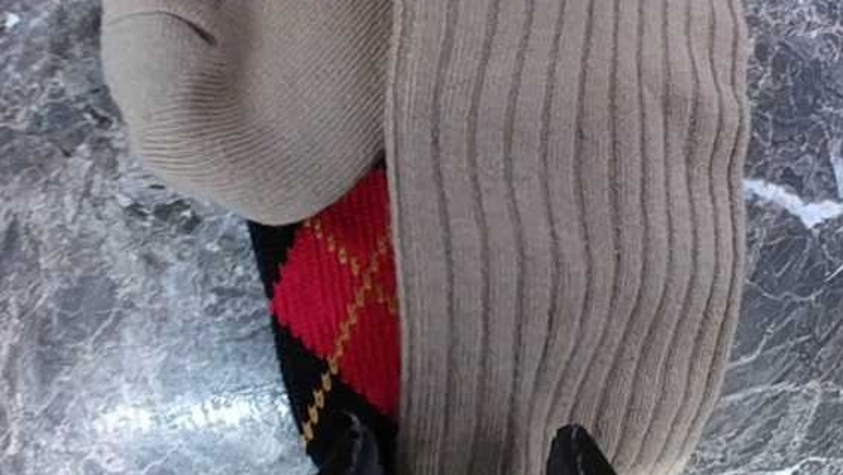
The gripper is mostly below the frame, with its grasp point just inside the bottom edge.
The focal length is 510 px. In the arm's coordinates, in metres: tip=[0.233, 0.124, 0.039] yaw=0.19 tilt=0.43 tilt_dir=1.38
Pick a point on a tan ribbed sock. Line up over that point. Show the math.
Tan ribbed sock: pixel (567, 99)
Going straight down, the gripper lands at: (457, 423)
Error right in the picture ≈ 0.021 m
Error up in the picture ≈ 0.059 m
Picture right, in the arm's axes = (cos(yaw), sin(yaw)) = (cos(0.19), sin(0.19)) = (0.982, 0.189)
Picture up, in the arm's axes = (-sin(yaw), cos(yaw)) = (-0.189, 0.982)
Move = error right × picture right + error up × picture up = 0.021 × (0.982, 0.189) + 0.059 × (-0.189, 0.982) = (0.009, 0.062) m
Goal = tip + move = (0.233, 0.124) + (0.009, 0.062) = (0.242, 0.186) m
Distance to move = √(0.009² + 0.062²) = 0.063 m
Already lined up (within 0.02 m)? 0.063 ≥ 0.02, so no
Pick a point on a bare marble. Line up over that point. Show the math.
Bare marble: pixel (153, 466)
Going straight down, the gripper lands at: (457, 423)
Error right in the picture ≈ -0.075 m
Error up in the picture ≈ -0.022 m
Picture right, in the arm's axes = (cos(yaw), sin(yaw)) = (cos(0.19), sin(0.19)) = (0.982, 0.189)
Picture up, in the arm's axes = (-sin(yaw), cos(yaw)) = (-0.189, 0.982)
Move = error right × picture right + error up × picture up = -0.075 × (0.982, 0.189) + (-0.022) × (-0.189, 0.982) = (-0.069, -0.036) m
Goal = tip + move = (0.233, 0.124) + (-0.069, -0.036) = (0.164, 0.088) m
Distance to move = √((-0.069)² + (-0.036)²) = 0.078 m
Already lined up (within 0.02 m)? 0.078 ≥ 0.02, so no
